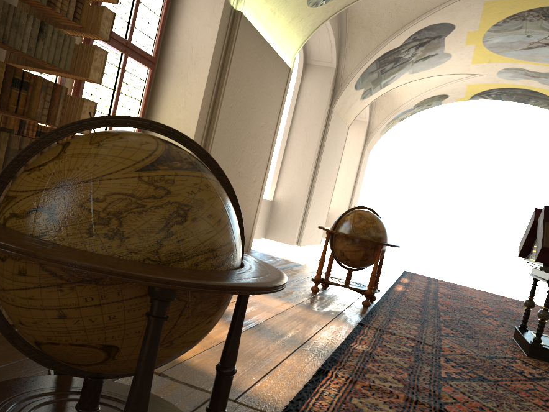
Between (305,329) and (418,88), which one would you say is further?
(418,88)

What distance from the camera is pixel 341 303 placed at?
25.9 feet

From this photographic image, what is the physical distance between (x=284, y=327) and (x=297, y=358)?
3.31ft

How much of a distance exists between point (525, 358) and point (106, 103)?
21.1 ft

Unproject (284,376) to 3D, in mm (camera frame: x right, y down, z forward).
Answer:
(75, 1254, 3998)

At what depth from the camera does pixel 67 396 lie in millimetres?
2292

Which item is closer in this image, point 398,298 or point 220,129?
point 220,129

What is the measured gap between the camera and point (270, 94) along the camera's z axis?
11.0m

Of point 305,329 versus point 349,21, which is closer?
point 305,329

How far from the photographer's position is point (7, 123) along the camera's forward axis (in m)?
5.20

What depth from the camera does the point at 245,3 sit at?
348 inches

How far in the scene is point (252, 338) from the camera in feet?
15.9

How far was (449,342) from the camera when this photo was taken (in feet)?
22.2

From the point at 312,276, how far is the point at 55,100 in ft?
22.2

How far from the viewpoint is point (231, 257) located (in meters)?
1.94

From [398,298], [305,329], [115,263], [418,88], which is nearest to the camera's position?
[115,263]

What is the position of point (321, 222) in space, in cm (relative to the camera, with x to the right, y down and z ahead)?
(158, 57, 1863)

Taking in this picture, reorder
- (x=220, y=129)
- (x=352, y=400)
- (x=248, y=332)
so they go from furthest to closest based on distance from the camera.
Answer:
(x=220, y=129), (x=248, y=332), (x=352, y=400)

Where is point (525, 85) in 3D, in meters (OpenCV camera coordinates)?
(9.43, -4.52, 21.17)

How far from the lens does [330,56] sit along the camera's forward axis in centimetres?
1573

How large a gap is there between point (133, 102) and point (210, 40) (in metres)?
1.50

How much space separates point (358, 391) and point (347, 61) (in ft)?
43.2

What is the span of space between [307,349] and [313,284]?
4222 mm
